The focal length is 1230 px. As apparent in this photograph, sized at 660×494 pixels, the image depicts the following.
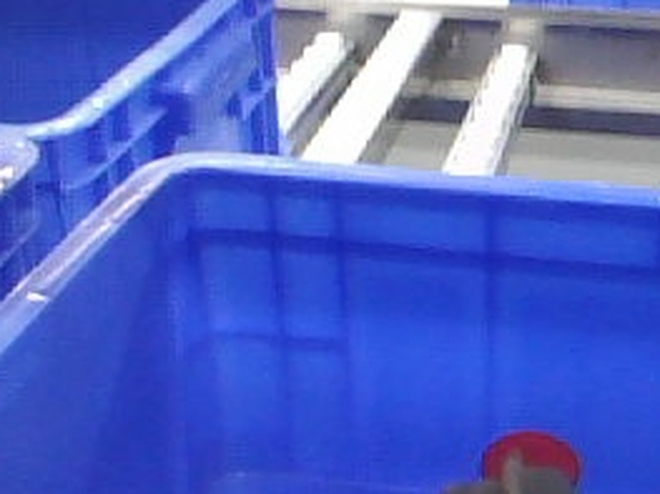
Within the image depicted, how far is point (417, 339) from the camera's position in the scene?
533 millimetres

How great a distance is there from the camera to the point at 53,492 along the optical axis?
44.4 centimetres

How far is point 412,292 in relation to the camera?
522 millimetres

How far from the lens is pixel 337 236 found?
51.9 centimetres

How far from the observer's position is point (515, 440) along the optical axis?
1.579ft

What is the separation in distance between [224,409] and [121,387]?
3.64 inches

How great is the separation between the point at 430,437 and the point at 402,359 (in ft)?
0.14

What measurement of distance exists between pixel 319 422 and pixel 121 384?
0.11m

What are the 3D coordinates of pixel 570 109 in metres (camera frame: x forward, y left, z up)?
(1.132, -0.224, 0.129)

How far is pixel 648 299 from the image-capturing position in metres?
0.49

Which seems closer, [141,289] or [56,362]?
[56,362]

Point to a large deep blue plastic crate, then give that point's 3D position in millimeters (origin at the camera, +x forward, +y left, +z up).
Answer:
(317, 289), at (535, 5, -18)

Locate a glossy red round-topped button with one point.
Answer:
(533, 457)

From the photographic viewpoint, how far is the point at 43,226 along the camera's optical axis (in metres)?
0.56

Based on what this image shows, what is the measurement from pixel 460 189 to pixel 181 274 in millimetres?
126

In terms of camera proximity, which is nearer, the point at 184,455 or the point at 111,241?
the point at 111,241

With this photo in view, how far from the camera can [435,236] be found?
1.662ft

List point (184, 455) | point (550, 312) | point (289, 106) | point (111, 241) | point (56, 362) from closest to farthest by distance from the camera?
point (56, 362)
point (111, 241)
point (550, 312)
point (184, 455)
point (289, 106)

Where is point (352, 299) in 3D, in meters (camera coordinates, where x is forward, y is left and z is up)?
(0.532, -0.010, -0.023)
